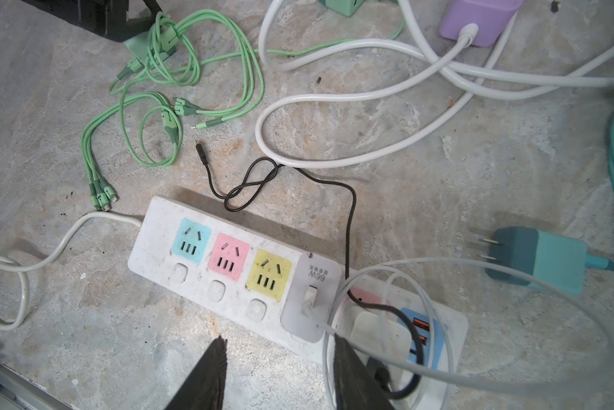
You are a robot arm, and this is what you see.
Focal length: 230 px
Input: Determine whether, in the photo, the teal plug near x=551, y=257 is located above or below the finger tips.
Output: In the photo, the teal plug near x=551, y=257 is above the finger tips.
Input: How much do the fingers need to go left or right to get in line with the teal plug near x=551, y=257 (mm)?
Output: Centering the tool tip on the teal plug near x=551, y=257 calls for a sideways translation of 203 mm right.
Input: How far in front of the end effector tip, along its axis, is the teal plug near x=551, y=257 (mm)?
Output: Counting only the direction the gripper points, the teal plug near x=551, y=257 is ahead of the jaw tips by 77 mm.
